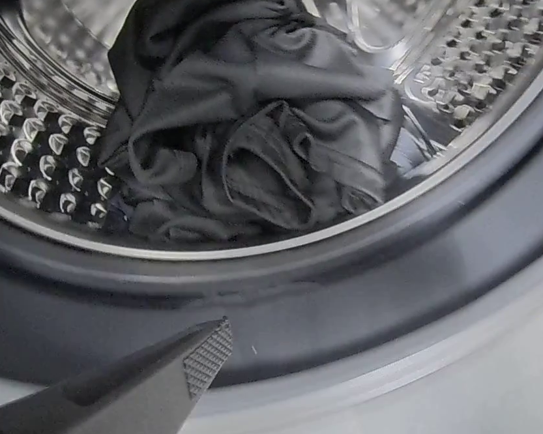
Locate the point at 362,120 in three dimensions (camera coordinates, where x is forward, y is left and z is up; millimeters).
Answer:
(168, -46, 50)

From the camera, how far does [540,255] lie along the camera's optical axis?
0.119 meters

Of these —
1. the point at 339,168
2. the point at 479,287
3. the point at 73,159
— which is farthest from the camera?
the point at 73,159

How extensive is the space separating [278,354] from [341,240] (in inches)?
2.67

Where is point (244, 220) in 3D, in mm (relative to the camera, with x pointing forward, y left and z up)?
(196, 15, -2)

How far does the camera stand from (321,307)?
0.563ft

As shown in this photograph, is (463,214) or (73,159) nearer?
(463,214)

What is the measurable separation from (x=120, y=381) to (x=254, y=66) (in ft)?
0.458

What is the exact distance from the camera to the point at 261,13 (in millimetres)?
174

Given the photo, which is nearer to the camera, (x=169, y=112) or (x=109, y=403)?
(x=109, y=403)

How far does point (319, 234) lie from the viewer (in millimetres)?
191

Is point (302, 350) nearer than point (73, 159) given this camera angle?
Yes

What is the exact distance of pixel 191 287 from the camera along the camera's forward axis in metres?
0.176

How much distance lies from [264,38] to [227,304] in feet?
0.457

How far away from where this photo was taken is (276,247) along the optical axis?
7.50 inches

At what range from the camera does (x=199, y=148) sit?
7.10 inches

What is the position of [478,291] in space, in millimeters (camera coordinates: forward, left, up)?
(136, -92, -38)

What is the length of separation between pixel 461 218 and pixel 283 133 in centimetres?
10.4

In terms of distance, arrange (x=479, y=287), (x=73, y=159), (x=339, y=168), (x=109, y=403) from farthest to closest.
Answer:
1. (x=73, y=159)
2. (x=339, y=168)
3. (x=479, y=287)
4. (x=109, y=403)

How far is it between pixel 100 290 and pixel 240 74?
0.399ft

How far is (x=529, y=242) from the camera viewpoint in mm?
125

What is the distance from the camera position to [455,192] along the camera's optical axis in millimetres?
163
